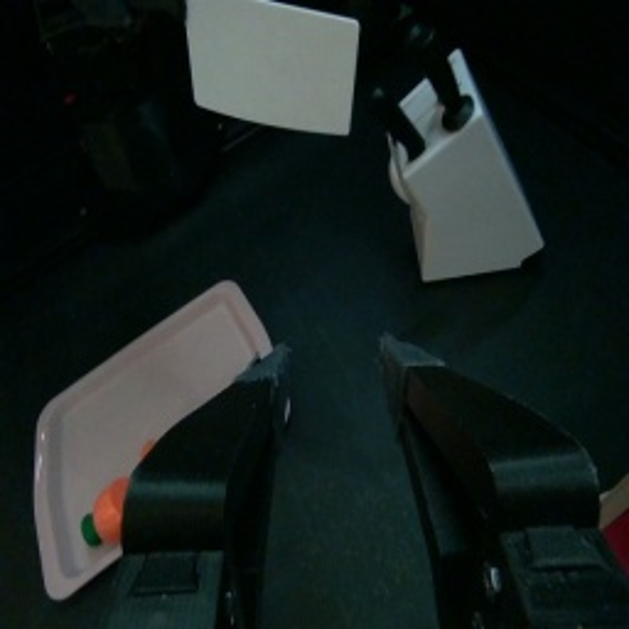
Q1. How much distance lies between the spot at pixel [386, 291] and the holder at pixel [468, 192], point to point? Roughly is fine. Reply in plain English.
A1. The segment joining the spot at pixel [386, 291] and the holder at pixel [468, 192] has a length of 4 inches.

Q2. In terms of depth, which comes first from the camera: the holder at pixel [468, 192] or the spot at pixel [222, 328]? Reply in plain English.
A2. Out of the holder at pixel [468, 192] and the spot at pixel [222, 328], closest to the camera is the holder at pixel [468, 192].

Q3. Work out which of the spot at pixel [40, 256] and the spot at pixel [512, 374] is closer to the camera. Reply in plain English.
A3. Between the spot at pixel [40, 256] and the spot at pixel [512, 374], the one that comes first in depth is the spot at pixel [512, 374].

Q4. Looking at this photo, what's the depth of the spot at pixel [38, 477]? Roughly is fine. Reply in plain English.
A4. The range from the camera to the spot at pixel [38, 477] is 13 inches.

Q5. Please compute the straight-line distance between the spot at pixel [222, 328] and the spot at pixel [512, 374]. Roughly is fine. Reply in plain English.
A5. The direct distance between the spot at pixel [222, 328] and the spot at pixel [512, 374] works out to 11 inches.

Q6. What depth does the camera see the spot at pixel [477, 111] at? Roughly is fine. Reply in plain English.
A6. Relative to the camera, the spot at pixel [477, 111] sits at a depth of 11 inches.

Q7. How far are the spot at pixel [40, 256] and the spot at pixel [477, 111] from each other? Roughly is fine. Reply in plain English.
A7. From the spot at pixel [40, 256] to the spot at pixel [477, 111] it is 21 inches.

